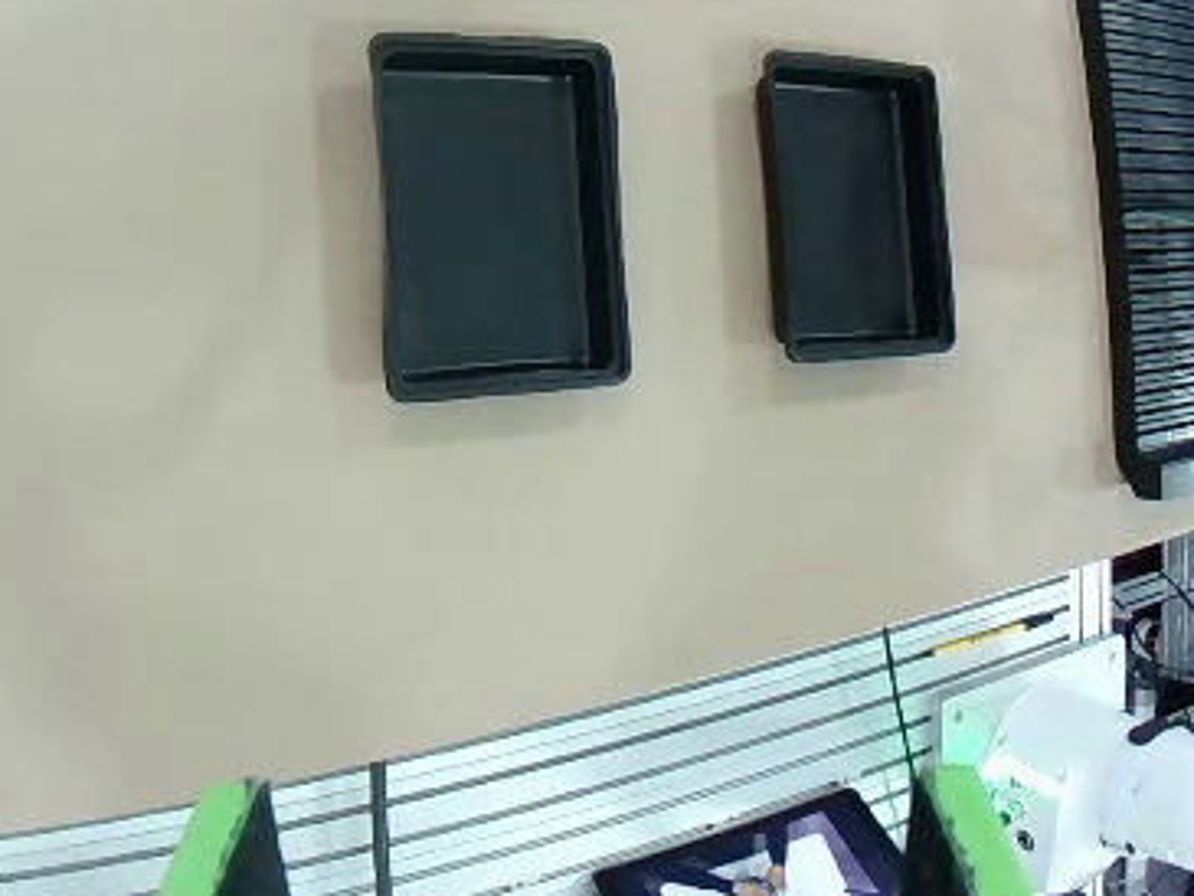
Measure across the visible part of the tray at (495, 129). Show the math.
True size: about 12.8 cm
Edge pixels: (384, 218), (616, 208)
Size in pixels = sqrt((616 - 384)^2 + (218 - 208)^2) = 232 px
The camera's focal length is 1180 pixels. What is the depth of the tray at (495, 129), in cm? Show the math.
Distance = focal length * true size / size in pixels = 1180 * 12.8 / 232 = 65.1 cm
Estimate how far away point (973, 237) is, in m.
0.794
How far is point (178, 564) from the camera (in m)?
0.573
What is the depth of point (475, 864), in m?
0.805
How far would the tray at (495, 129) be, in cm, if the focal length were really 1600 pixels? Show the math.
Distance = focal length * true size / size in pixels = 1600 * 12.8 / 232 = 88.3 cm
